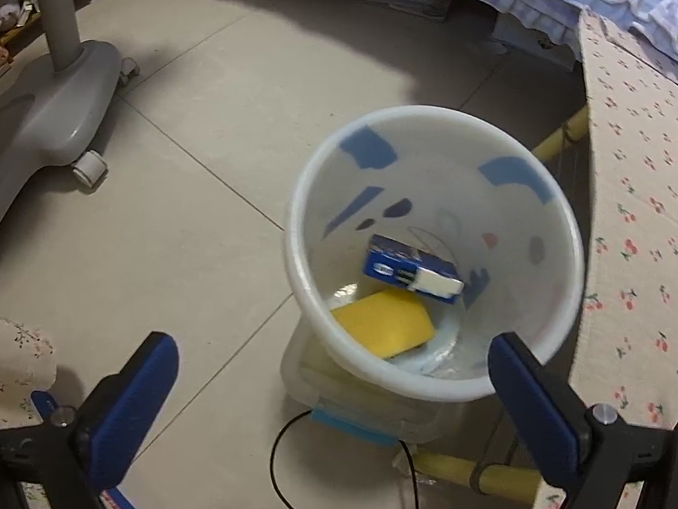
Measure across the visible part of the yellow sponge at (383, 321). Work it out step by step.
Actual span ≈ 5.8 cm
Opposite edges: (372, 294), (396, 354)
Span in pixels = √((396 − 372)² + (354 − 294)²) = 65 px
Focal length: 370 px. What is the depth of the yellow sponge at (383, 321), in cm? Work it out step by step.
Distance = focal length × actual span ÷ span in pixels = 370 × 5.8 ÷ 65 = 33.0 cm
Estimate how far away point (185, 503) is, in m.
0.360
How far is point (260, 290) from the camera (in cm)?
50.0
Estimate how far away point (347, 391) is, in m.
0.325
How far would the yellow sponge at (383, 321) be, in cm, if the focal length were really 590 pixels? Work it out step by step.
Distance = focal length × actual span ÷ span in pixels = 590 × 5.8 ÷ 65 = 52.6 cm
